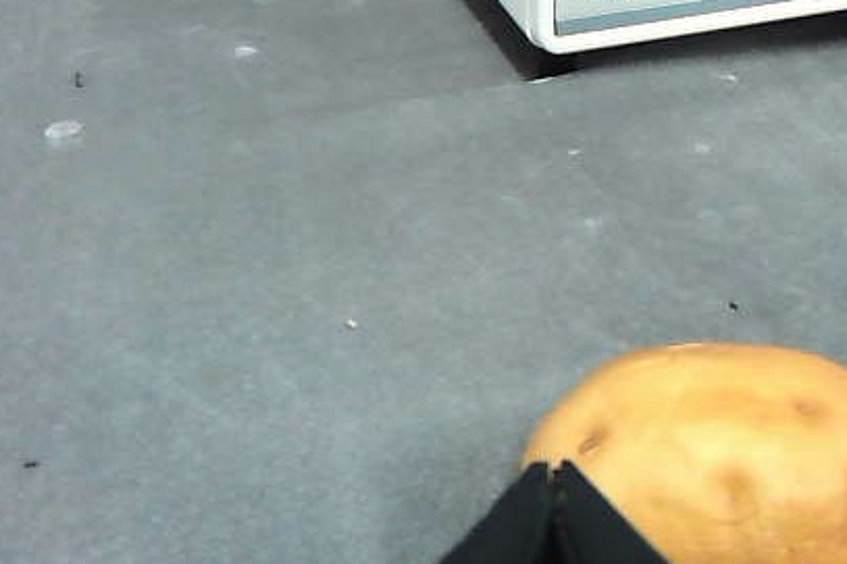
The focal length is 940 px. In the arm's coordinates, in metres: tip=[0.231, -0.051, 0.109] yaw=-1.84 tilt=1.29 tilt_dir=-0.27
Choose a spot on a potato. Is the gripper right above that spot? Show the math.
Potato: at (743, 473)
Where the gripper would land: below the image
Offset right in the image ≈ 0.039 m
Offset up in the image ≈ 0.052 m
Image right, in the arm's axes = (cos(yaw), sin(yaw)) = (cos(-1.84), sin(-1.84)) = (-0.266, -0.964)
Image up, in the arm's axes = (-sin(yaw), cos(yaw)) = (0.964, -0.266)
Move = offset right × image right + offset up × image up = 0.039 × (-0.266, -0.964) + 0.052 × (0.964, -0.266) = (0.040, -0.051) m
Goal = tip + move = (0.231, -0.051) + (0.040, -0.051) = (0.271, -0.102) m
Distance to move = √(0.040² + (-0.051)²) = 0.065 m
Lined up (within 0.02 m)? 0.065 ≥ 0.02, so no
